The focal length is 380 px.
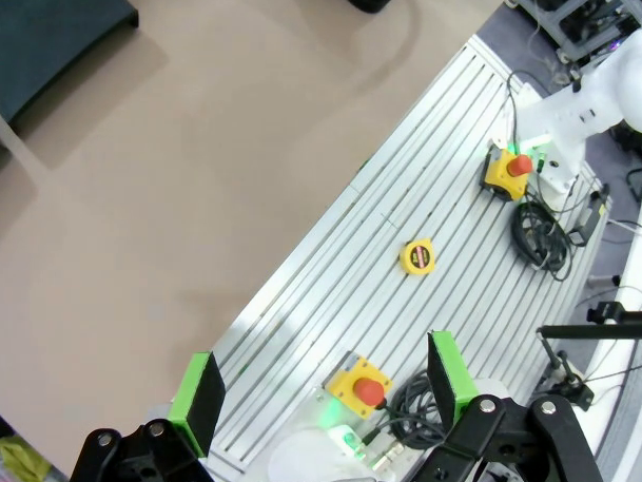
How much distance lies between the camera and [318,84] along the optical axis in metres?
0.50

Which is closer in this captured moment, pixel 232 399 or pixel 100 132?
pixel 100 132

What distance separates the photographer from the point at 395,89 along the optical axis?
533 mm

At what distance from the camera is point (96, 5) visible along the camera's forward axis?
0.36m

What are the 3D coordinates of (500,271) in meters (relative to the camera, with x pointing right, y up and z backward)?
(0.359, -0.061, -0.711)

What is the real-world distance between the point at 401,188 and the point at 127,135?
458 millimetres

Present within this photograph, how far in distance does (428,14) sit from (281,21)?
0.885 feet

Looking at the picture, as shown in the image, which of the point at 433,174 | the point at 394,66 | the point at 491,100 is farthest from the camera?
the point at 491,100

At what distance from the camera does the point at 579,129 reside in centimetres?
61.1

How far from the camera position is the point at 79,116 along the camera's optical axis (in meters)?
0.41

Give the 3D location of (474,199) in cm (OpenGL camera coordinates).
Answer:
(30.3, 8.1, -71.2)

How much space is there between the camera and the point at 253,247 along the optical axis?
45.0 cm

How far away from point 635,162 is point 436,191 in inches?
102.39

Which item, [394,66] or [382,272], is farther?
[382,272]

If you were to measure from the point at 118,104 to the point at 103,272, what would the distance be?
21.2 cm

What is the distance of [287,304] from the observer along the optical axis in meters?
0.59

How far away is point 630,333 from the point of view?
38.6 centimetres

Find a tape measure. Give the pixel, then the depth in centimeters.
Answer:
(417, 255), 64.1 centimeters
